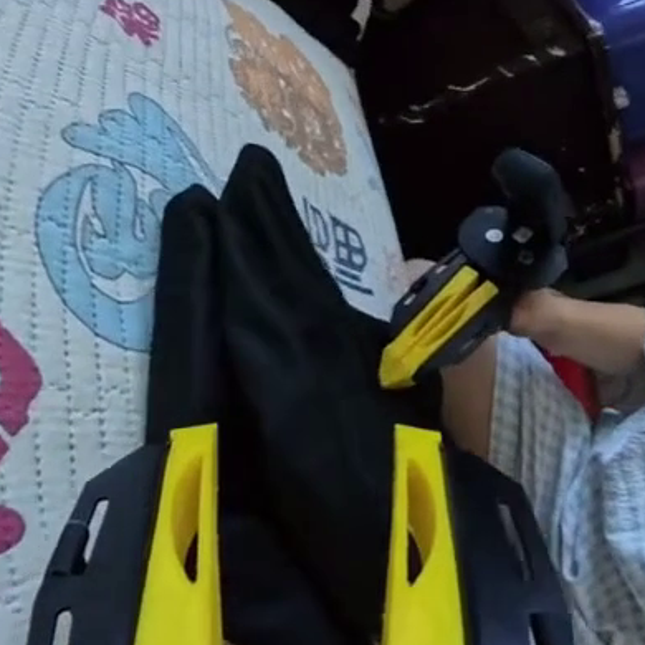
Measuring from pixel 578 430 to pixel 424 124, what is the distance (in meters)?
0.54

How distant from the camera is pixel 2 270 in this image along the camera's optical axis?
156mm

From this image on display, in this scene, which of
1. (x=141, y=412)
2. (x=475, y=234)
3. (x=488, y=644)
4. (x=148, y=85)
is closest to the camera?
(x=488, y=644)

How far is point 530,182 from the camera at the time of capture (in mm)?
274

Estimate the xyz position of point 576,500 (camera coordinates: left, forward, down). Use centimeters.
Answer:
(-30.4, 47.6, 19.6)

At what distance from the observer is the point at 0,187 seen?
16.5 cm

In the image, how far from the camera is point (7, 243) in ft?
0.53

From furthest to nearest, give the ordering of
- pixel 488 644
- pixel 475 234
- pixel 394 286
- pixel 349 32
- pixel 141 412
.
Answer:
pixel 349 32
pixel 394 286
pixel 475 234
pixel 141 412
pixel 488 644

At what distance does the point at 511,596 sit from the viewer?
6.9 centimetres

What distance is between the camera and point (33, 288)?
0.17 metres

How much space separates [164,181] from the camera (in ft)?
0.81

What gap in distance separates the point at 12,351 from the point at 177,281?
0.08m

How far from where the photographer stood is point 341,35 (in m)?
0.61

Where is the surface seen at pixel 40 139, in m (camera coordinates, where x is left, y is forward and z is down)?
(0.128, 0.188, -0.091)

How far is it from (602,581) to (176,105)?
0.59 m

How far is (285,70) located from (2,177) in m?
0.34

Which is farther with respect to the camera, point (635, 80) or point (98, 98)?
point (635, 80)

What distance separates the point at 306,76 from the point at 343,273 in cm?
23.9

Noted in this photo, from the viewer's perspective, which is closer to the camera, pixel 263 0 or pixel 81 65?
pixel 81 65

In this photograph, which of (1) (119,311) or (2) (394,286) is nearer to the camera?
(1) (119,311)

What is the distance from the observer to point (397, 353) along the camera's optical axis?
34.5 centimetres

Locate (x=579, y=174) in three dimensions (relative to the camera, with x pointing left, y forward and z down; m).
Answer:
(-0.530, 0.883, -0.327)

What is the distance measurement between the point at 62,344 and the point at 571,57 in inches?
31.77
